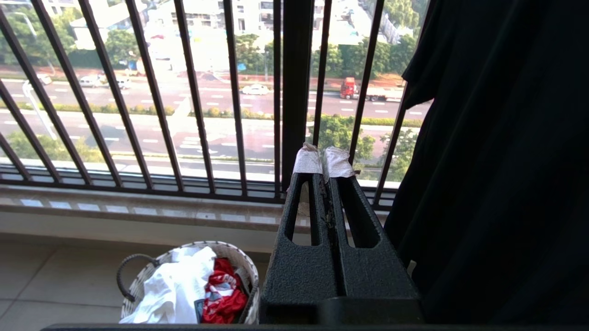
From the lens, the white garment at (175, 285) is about 53.7cm away.
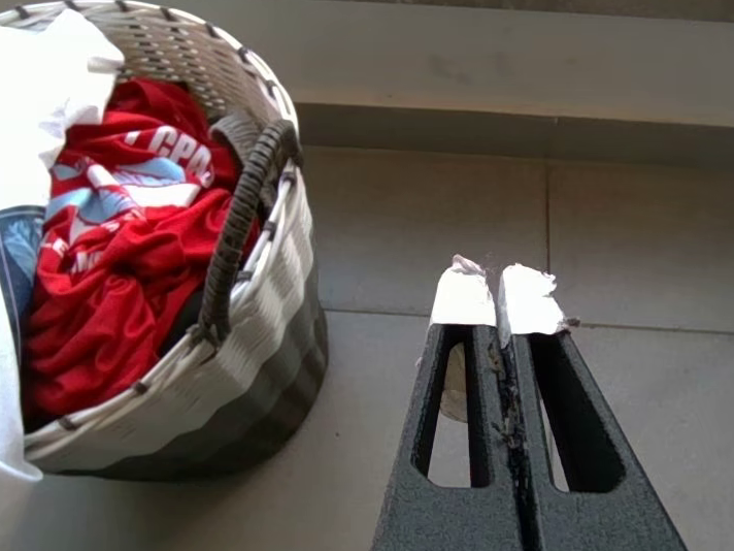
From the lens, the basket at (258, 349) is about 49.5cm away.
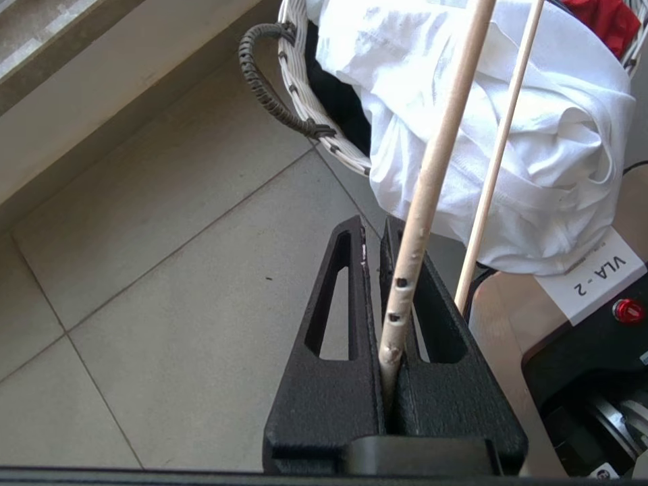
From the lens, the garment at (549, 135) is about 39.8cm away.
